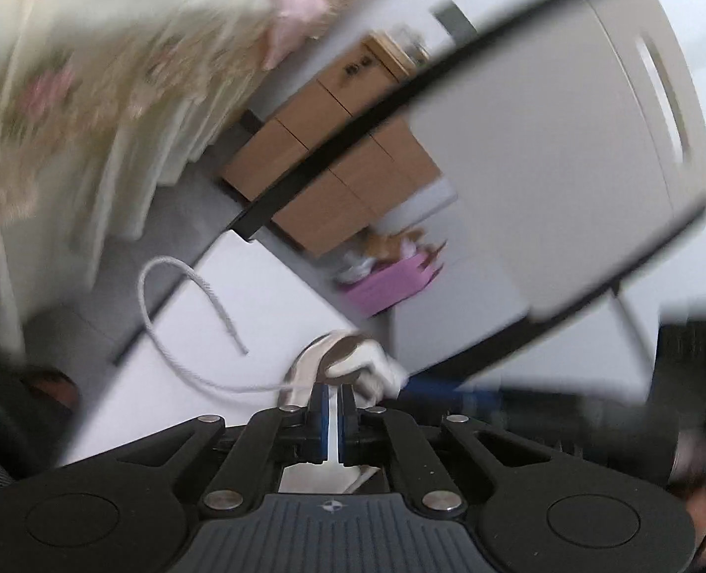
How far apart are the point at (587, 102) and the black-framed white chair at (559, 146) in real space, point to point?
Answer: roughly 5.7 centimeters
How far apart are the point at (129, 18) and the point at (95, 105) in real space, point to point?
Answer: roughly 7.5 centimeters
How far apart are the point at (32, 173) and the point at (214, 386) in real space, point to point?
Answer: roughly 20.5 centimeters
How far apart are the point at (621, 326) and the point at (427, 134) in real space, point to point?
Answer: roughly 68.8 centimeters
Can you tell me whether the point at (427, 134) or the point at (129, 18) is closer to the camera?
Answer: the point at (129, 18)
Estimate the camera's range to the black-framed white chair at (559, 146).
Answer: roughly 30.0 centimeters
